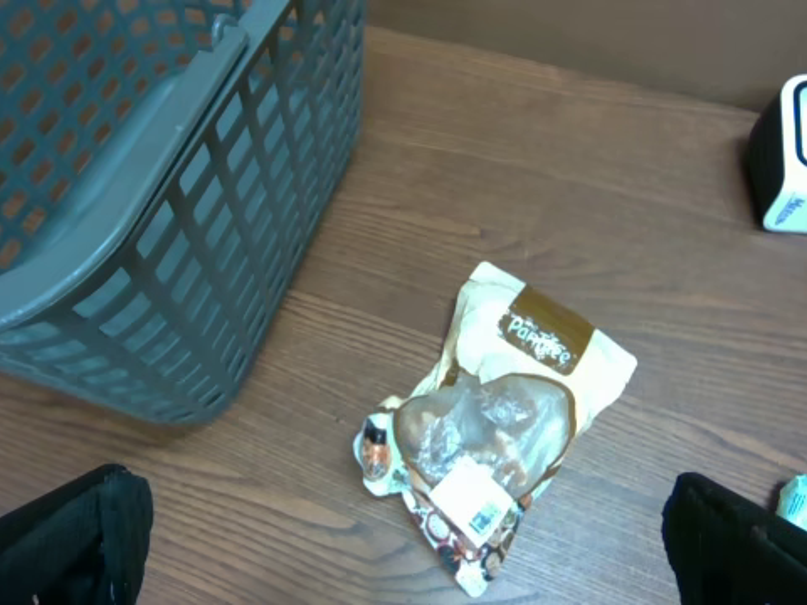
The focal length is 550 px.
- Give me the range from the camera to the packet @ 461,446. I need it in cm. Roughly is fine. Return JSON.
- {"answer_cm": 39}
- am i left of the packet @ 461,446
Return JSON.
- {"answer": true}
